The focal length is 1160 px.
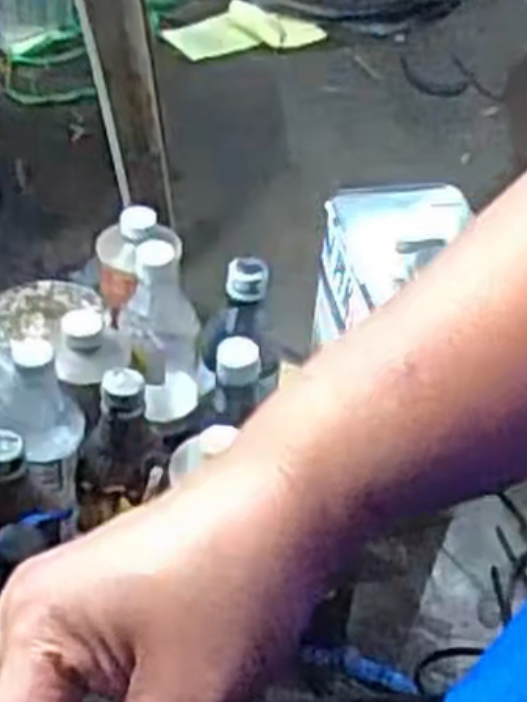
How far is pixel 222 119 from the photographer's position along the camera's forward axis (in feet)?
4.53

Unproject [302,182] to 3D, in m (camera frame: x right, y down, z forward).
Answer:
(0.044, -0.190, 1.352)

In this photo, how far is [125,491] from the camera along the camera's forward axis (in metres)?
0.80

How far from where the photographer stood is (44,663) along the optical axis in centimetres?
28.1

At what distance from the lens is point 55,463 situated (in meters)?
0.85

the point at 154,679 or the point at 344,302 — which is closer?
the point at 154,679

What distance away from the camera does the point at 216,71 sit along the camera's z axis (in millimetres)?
1473

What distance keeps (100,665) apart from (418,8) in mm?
1442

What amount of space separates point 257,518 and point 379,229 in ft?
1.98

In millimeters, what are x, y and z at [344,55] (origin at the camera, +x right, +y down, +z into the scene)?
(105, -381, 1563)

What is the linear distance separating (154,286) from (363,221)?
17.2 centimetres

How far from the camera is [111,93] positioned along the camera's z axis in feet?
3.51

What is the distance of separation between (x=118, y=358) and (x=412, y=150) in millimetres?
648

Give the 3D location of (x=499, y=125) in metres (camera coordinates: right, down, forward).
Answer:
(0.289, -0.273, 1.470)

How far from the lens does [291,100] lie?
1450 millimetres

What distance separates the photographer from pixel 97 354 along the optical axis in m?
0.89

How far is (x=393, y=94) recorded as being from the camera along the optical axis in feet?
4.94

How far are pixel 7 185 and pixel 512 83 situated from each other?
2.150 ft

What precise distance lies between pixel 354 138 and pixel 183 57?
0.848 feet
